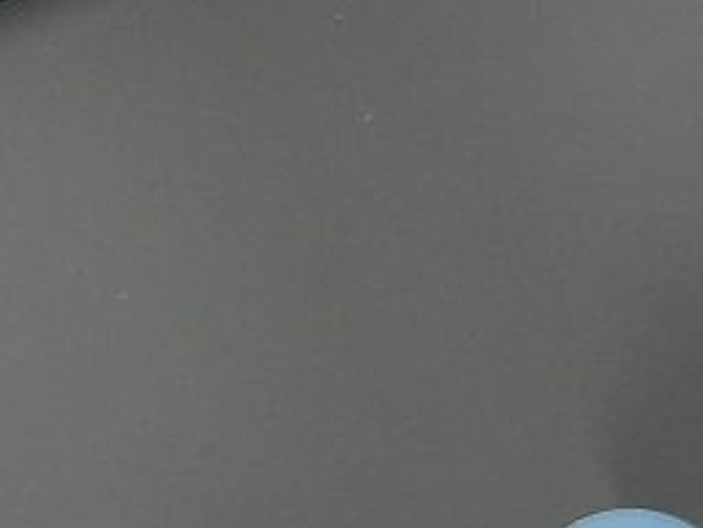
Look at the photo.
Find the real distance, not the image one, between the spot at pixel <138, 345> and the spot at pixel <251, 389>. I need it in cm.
They're about 5.2 centimetres apart.
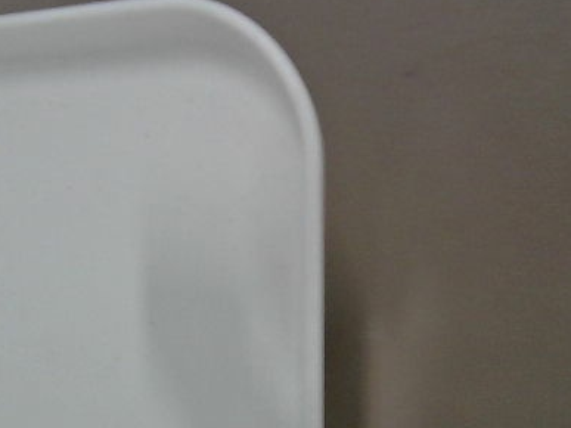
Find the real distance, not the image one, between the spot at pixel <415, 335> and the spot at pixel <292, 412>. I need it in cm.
They're about 8.0 centimetres apart.
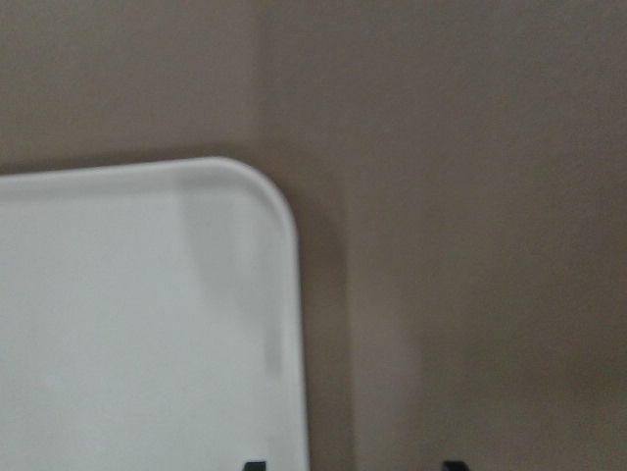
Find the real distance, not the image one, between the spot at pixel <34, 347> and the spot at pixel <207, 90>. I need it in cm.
They're about 14.3 centimetres apart.
